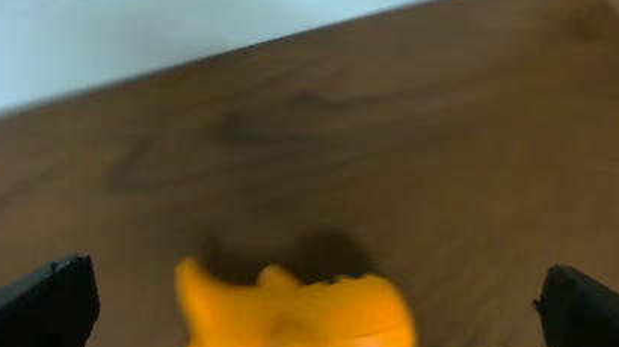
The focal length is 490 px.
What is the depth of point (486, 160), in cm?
42.6
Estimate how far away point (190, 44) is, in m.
0.434
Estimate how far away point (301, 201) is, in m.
0.389
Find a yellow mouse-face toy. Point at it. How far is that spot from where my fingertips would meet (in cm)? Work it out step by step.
Where the fingertips would meet: at (313, 299), depth ≈ 9.5 cm
Yellow mouse-face toy: at (277, 328), depth ≈ 29.3 cm
Ahead = object depth − fingertip depth = 29.3 − 9.5 = 19.8 cm
Right of the fingertips ≈ -2.2 cm
Down from the fingertips ≈ 9.0 cm
Straight-line distance = √(ahead² + right² + down²) = √(19.8² + (-2.2)² + 9.0²) = 21.9 cm
